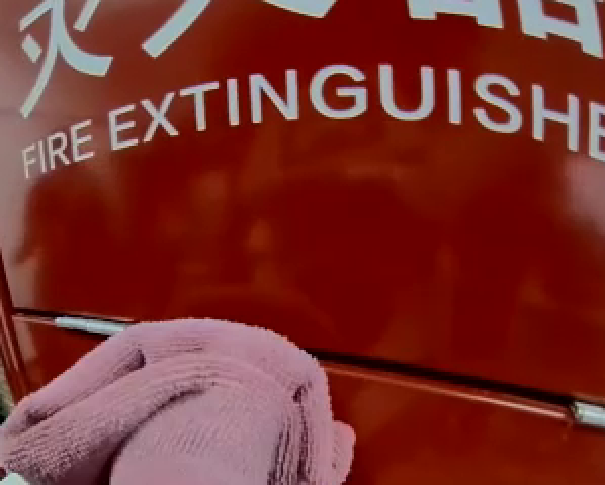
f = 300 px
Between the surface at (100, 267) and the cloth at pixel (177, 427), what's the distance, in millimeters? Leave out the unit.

56

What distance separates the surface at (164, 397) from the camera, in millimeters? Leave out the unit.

66

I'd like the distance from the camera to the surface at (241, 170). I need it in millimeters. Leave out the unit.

72

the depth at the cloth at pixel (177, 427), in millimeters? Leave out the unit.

61

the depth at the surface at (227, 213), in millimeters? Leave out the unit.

74

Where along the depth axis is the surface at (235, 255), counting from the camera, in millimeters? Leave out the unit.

74

